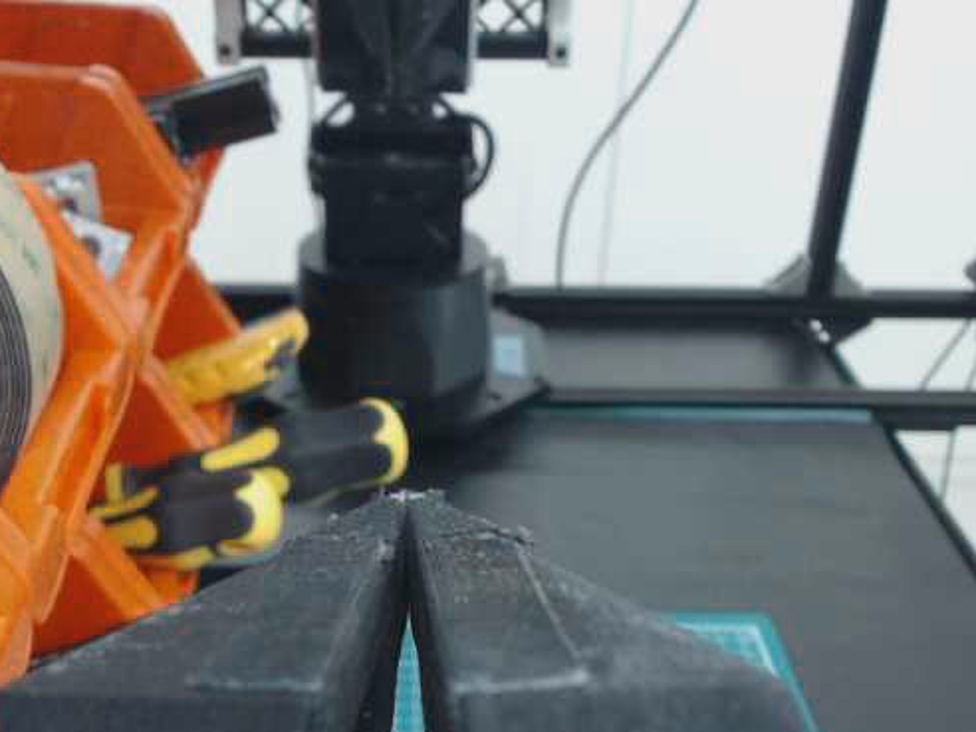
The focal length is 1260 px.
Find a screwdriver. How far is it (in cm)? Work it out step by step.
Position in the image: (187, 520)
Edges: (115, 541), (277, 496)
Size in the image = √((277 − 115)² + (541 − 496)²) = 168 px
True size ≈ 5.9 cm
Distance = focal length × true size / size in the image = 1260 × 5.9 / 168 = 44.2 cm
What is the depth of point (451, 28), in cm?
58.5
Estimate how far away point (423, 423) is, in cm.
70.5
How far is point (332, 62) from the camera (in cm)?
59.8
